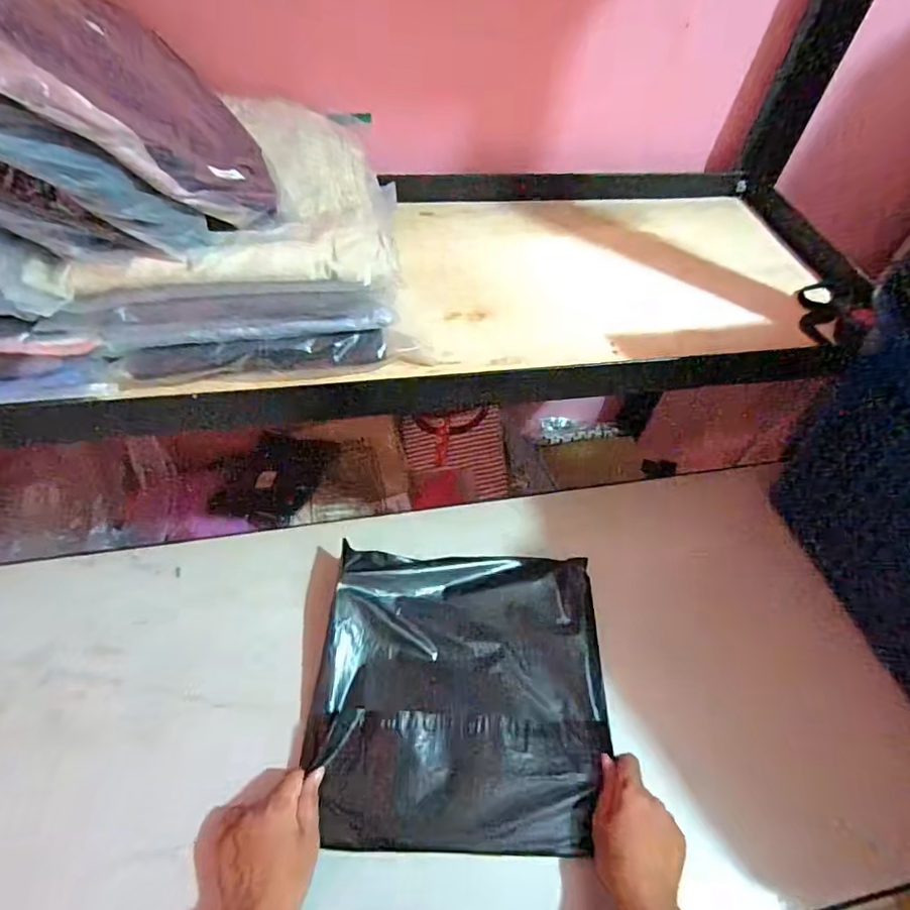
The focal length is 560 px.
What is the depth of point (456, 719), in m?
0.532
